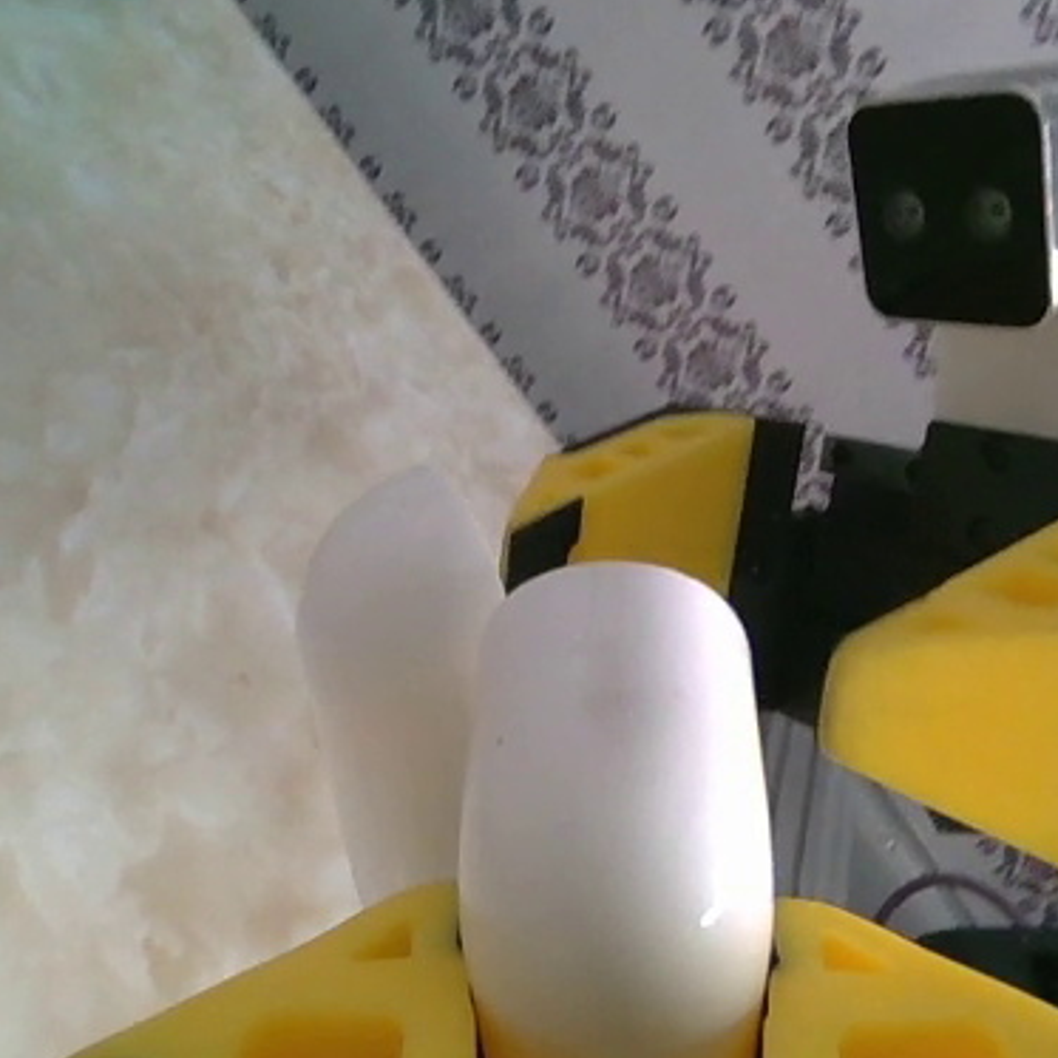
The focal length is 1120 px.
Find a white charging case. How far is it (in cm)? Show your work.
Pixel: (599, 801)
Opposite edges: (460, 893), (772, 893)
Apparent span = 772 − 460 = 312 px
True span ≈ 2.0 cm
Depth = focal length × true span ÷ apparent span = 1120 × 2.0 ÷ 312 = 7.2 cm
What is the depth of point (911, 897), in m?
0.728
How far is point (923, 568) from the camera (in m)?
0.220
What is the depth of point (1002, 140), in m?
0.185
